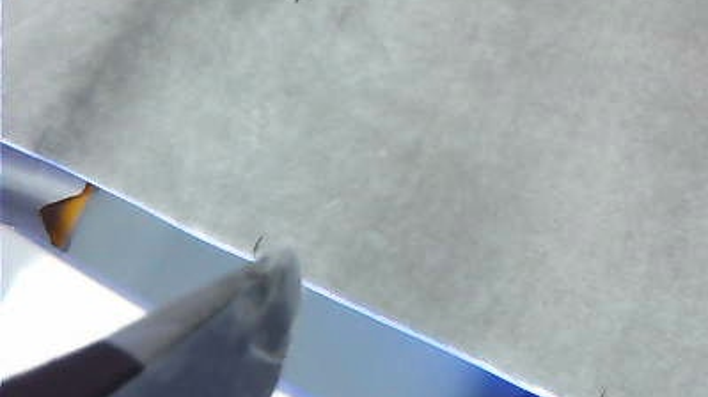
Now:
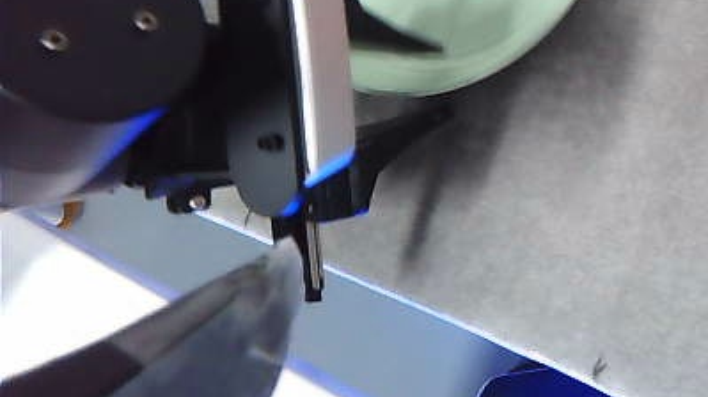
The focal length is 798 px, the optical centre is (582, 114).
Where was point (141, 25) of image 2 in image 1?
moved
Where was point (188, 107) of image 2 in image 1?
moved
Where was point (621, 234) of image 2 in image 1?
[628, 272]
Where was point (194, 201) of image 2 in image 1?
moved
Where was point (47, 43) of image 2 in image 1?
moved
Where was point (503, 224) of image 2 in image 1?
[511, 258]
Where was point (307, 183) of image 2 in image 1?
moved
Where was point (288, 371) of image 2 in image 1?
out of view
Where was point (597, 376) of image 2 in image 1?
out of view
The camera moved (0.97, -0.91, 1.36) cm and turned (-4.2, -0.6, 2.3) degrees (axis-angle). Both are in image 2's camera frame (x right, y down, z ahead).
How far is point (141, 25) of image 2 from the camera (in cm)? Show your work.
Same point in image 1: it moved, so can't triangulate
Estimated depth ≈ 22.4 cm
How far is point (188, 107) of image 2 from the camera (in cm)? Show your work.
Same point in image 1: it moved, so can't triangulate
Estimated depth ≈ 27.1 cm
